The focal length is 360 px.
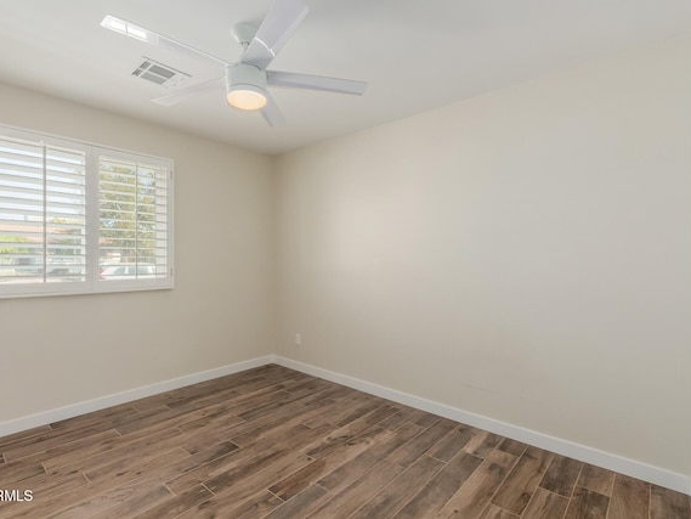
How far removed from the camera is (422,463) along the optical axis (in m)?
2.38

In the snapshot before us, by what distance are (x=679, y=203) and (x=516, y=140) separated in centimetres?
103

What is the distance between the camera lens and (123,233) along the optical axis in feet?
10.5

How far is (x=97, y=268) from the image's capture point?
306cm

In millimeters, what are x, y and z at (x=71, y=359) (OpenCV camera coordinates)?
(-2274, 824, 2930)

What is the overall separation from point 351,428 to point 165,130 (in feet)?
10.6

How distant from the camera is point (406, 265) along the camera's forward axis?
10.9 ft

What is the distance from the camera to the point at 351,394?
11.7 ft

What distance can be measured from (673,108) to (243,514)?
3.28 meters

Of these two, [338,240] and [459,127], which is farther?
[338,240]

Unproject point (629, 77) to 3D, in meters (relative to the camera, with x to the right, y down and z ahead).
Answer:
(1.74, -1.12, 2.27)

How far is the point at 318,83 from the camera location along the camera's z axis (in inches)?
75.9

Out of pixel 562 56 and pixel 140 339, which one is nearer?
pixel 562 56

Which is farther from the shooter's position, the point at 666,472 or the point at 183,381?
the point at 183,381

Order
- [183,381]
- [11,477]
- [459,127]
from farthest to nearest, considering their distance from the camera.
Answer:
[183,381], [459,127], [11,477]

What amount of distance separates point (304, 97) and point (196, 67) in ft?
2.73

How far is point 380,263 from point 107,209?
2.50 m

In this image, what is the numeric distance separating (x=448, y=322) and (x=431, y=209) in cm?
97

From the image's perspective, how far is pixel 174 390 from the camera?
11.7 feet

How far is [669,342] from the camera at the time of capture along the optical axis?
216 centimetres

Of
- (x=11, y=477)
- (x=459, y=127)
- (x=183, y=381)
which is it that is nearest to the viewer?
(x=11, y=477)

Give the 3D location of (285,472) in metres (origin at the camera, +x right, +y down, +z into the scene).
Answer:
(-0.37, 1.32, 2.25)

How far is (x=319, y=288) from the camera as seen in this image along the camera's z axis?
4.06m
